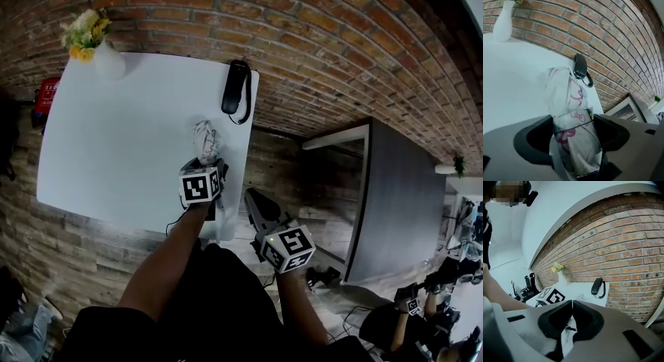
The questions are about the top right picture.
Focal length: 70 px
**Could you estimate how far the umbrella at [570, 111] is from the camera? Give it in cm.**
The camera is 10.3 centimeters from the umbrella at [570, 111].

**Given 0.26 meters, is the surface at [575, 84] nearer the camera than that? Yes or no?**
yes

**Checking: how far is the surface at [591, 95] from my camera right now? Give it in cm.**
It's 21.8 centimeters away.

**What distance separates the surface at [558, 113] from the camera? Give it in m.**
Around 0.102 meters.

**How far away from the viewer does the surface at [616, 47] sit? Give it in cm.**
About 30.5 centimeters from the camera.

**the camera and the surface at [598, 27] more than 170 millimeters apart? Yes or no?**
yes

